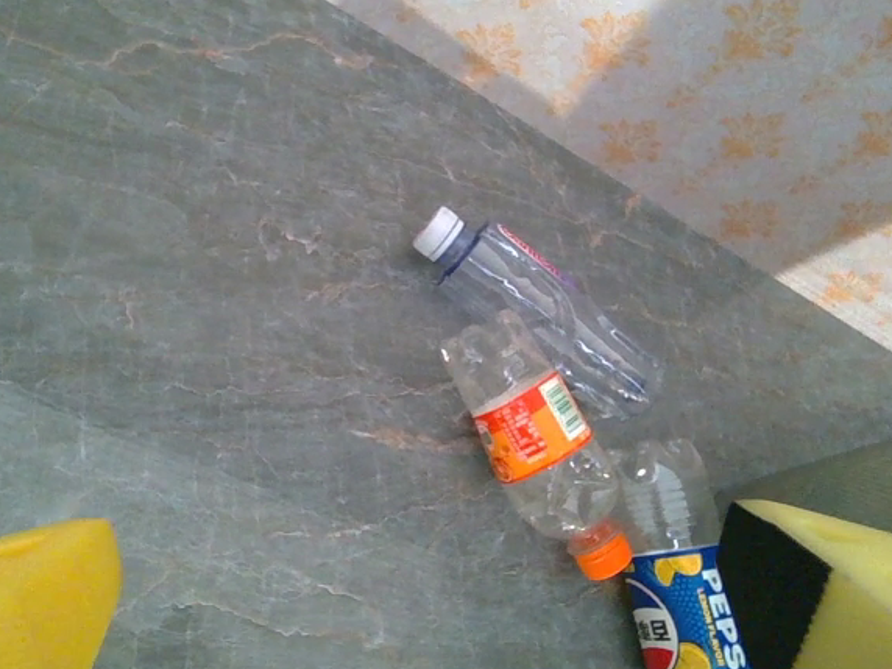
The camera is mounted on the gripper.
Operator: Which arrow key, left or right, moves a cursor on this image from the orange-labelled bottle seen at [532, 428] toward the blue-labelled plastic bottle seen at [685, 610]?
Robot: Right
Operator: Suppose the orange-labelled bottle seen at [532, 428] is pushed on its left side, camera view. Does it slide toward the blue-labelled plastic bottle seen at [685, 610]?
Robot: Yes
